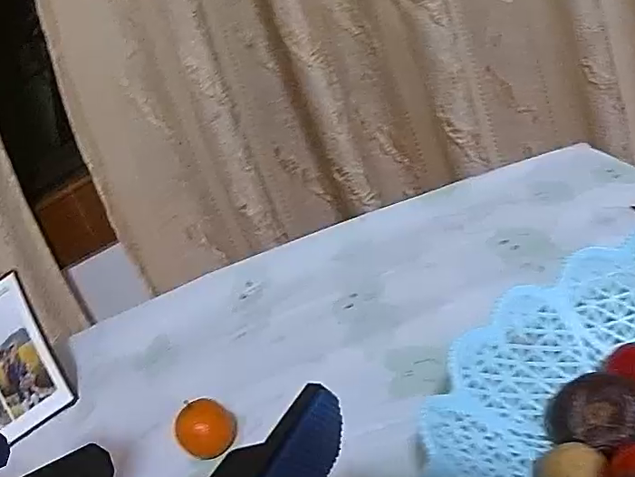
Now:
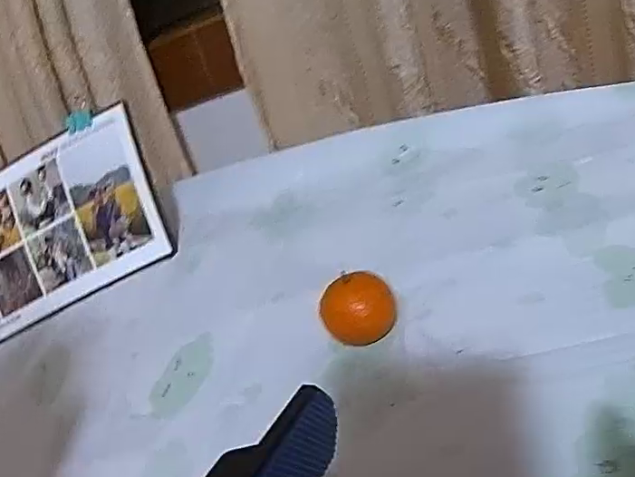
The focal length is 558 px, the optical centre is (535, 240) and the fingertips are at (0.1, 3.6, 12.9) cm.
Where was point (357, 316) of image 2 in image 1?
[200, 434]
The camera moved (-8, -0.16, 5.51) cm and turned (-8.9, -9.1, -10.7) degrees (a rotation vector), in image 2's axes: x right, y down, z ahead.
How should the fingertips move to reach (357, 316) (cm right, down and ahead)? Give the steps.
In image 1: (200, 434)
Lens distortion: too large to triangulate
Depth by eye ≈ 26.1 cm
Right of the camera ≈ -8.7 cm
Down from the camera ≈ 3.7 cm
From the fingertips = (right, down, depth) - fingertips = (-8.7, 3.7, 26.1) - (0.1, 3.6, 12.9) = (-8.8, 0.1, 13.2) cm
Would the fingertips close on that exact spot? no
